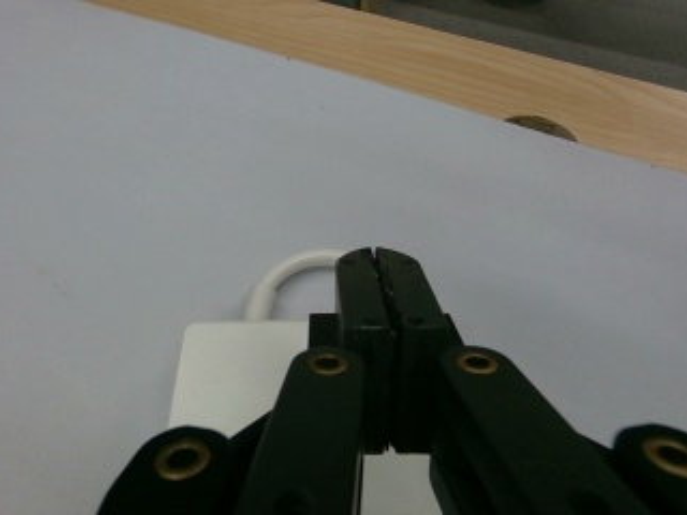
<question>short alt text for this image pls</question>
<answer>Black gripper over a white adapter-like block</answer>
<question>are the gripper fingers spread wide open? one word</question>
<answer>No</answer>
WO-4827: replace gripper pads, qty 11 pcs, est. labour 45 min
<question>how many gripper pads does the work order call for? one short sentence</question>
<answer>It calls for 11 pcs.</answer>
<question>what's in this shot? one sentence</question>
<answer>A closed black gripper is over a flat white block with a short white cable, on a pale surface with a wood-look edge behind it.</answer>
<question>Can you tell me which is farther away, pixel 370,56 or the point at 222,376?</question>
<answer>pixel 370,56</answer>
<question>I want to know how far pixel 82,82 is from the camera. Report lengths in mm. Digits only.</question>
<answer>263</answer>
